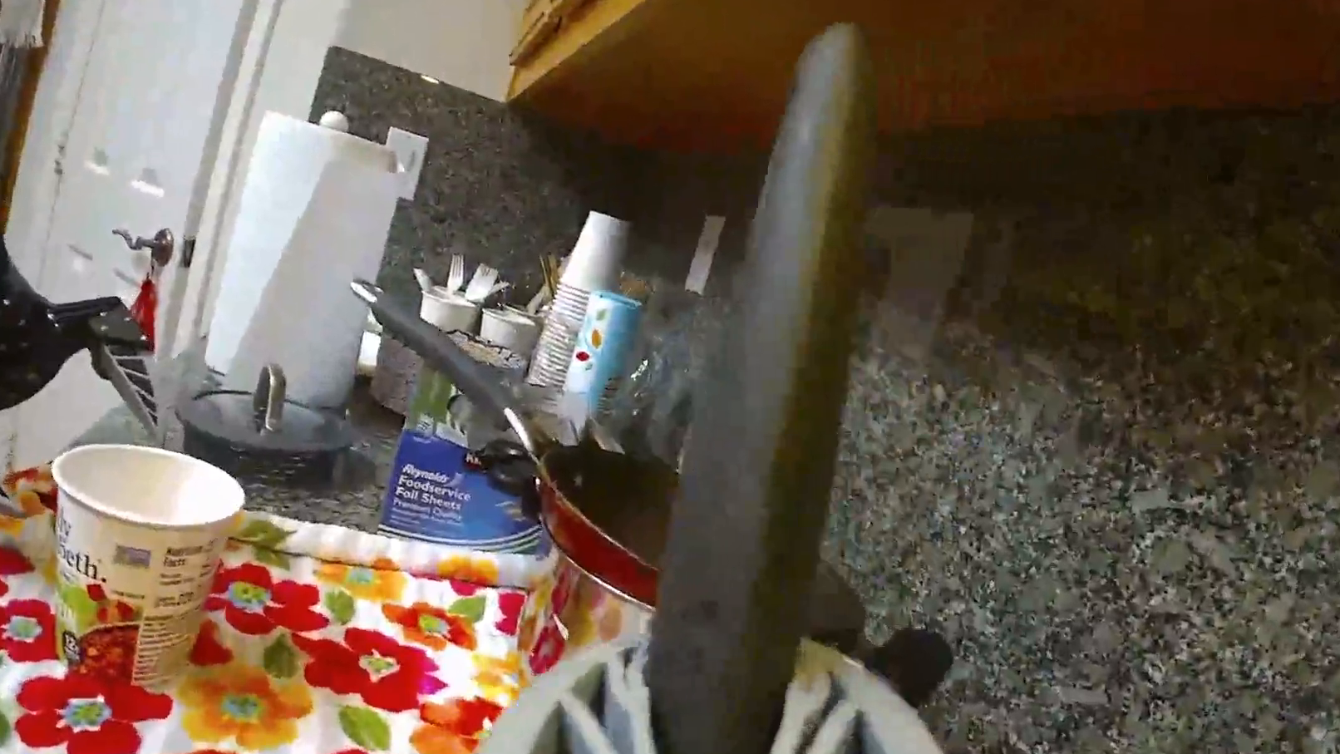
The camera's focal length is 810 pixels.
### Looking at the cup near (145, 520), how wide is it? Answer in a sentence.
Side to side, the width of the cup near (145, 520) is about 71 mm.

### Which has the larger depth value, the handle near (396, 314) or the cup near (145, 520)? Answer in a sentence.
Of the handle near (396, 314) and the cup near (145, 520), the one farther from the camera is the handle.

